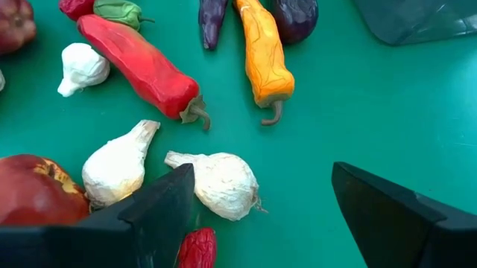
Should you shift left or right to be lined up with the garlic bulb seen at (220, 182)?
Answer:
Left.
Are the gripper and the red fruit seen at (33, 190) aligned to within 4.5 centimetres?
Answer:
No.
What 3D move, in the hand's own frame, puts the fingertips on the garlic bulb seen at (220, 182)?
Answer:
Left by 2.2 centimetres; down by 2.6 centimetres; forward by 3.6 centimetres.
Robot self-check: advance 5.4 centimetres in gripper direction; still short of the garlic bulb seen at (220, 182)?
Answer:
No.
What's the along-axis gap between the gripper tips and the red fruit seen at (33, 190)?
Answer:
0.5 centimetres.
